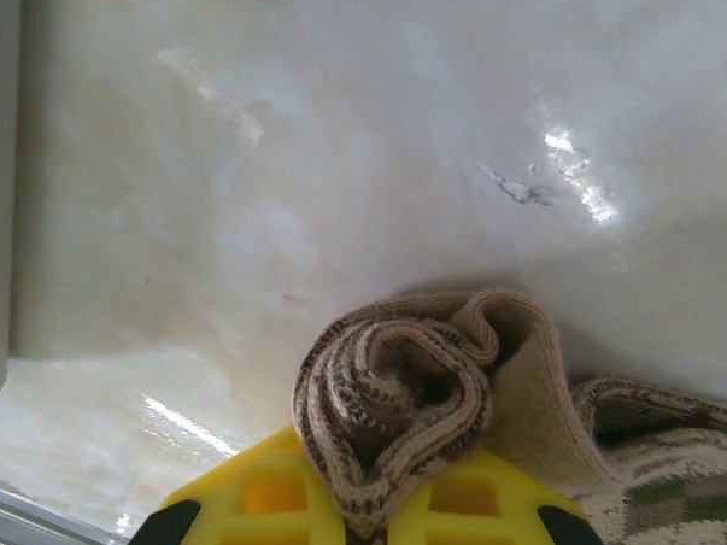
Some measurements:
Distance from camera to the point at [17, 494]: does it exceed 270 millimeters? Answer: no
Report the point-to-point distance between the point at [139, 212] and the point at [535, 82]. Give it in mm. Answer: 67 millimeters
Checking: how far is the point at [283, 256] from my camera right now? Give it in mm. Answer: 86 millimeters
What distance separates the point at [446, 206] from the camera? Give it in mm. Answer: 78 millimeters
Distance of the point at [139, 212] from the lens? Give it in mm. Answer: 82 millimeters
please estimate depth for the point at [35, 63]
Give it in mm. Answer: 68 millimeters
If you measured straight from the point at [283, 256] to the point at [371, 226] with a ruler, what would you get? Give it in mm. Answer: 17 millimeters
